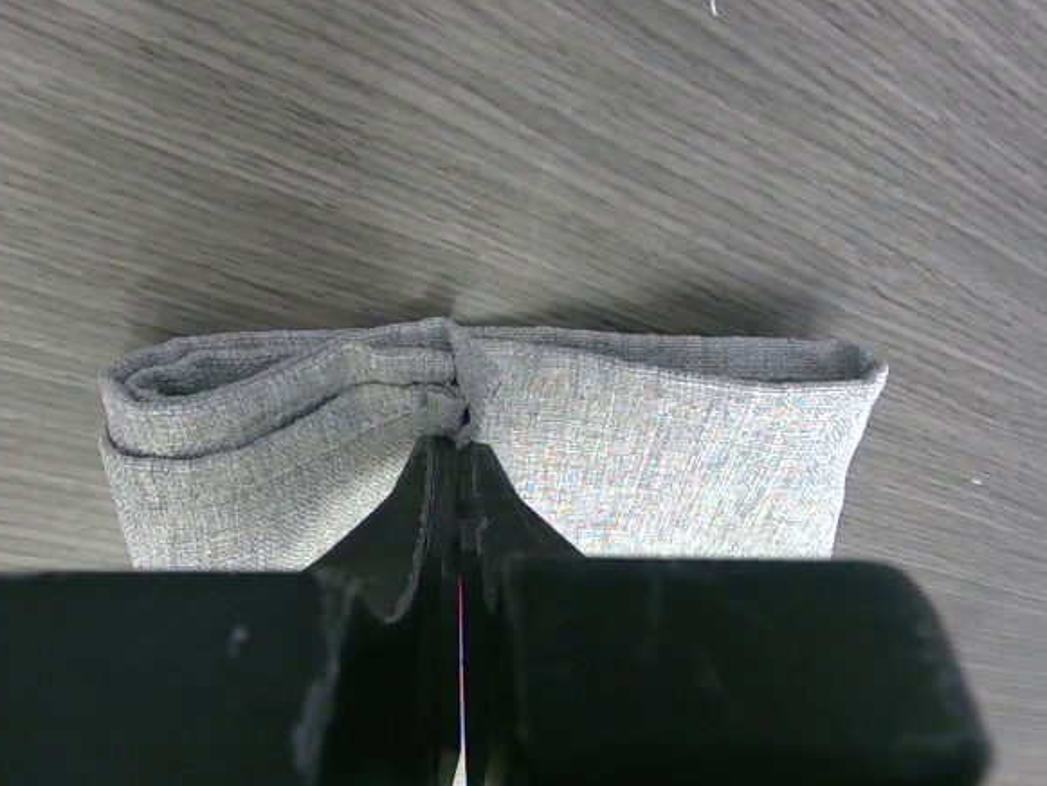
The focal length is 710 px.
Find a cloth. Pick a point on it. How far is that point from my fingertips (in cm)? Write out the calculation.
Where the fingertips would meet: at (456, 460), depth ~ 14.9 cm
Cloth: at (251, 446), depth ~ 13.7 cm
Forward = object depth - fingertip depth = 13.7 - 14.9 = -1.2 cm
Right of the fingertips ~ -3.9 cm
Down from the fingertips ~ -0.4 cm
Total distance = sqrt(forward**2 + right**2 + down**2) = sqrt((-1.2)**2 + (-3.9)**2 + (-0.4)**2) = 4.1 cm
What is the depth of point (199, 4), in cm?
11.0
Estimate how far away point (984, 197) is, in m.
0.16
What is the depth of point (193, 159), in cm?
12.1
